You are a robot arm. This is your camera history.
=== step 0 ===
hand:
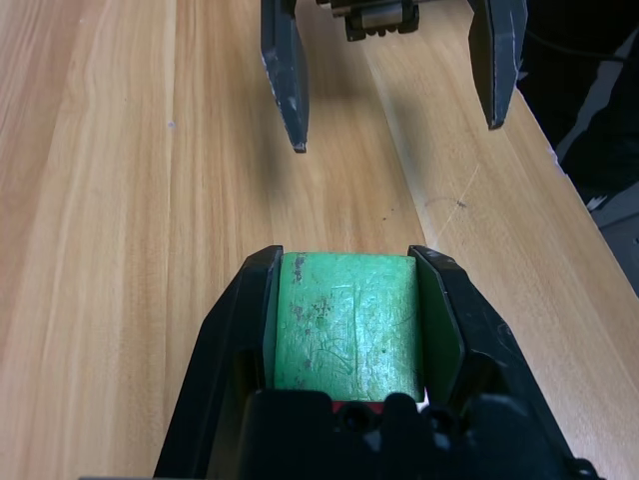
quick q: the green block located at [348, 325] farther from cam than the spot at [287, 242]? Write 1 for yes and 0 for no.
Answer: 0
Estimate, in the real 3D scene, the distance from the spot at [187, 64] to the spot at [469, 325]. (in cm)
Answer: 29.1 cm.
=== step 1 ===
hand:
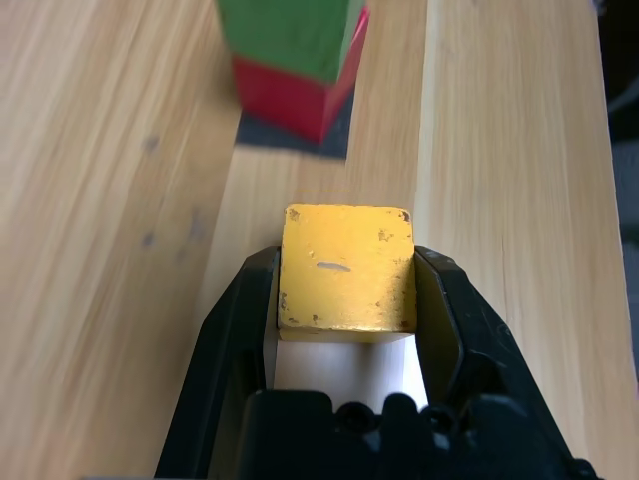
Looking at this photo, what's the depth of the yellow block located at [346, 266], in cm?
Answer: 11.5 cm.
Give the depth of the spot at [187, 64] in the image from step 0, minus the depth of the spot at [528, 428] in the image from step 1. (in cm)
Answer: 23.4 cm.
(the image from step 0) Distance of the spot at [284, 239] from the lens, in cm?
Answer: 21.5 cm.
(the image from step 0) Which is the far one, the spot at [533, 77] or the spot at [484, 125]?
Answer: The spot at [533, 77].
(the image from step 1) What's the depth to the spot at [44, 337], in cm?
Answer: 14.2 cm.
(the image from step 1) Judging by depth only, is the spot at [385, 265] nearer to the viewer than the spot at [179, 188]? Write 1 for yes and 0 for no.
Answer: 1
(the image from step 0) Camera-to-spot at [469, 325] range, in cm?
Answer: 8.4 cm.
